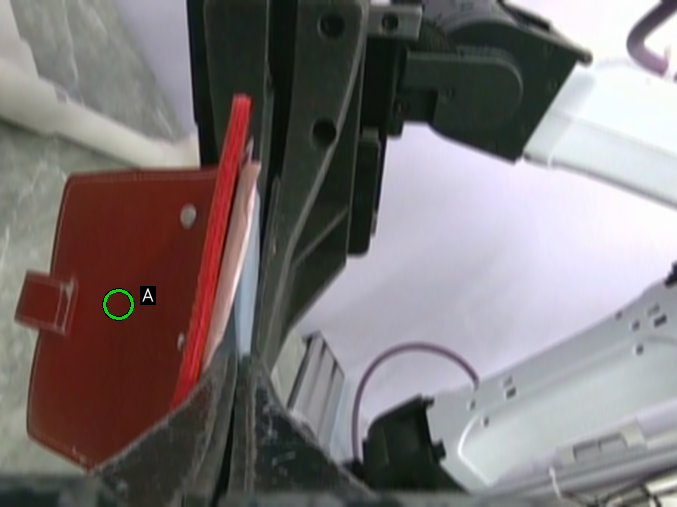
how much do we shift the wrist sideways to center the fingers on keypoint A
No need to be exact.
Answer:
5 cm to the left.
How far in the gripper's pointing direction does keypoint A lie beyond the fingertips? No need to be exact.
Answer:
5 cm.
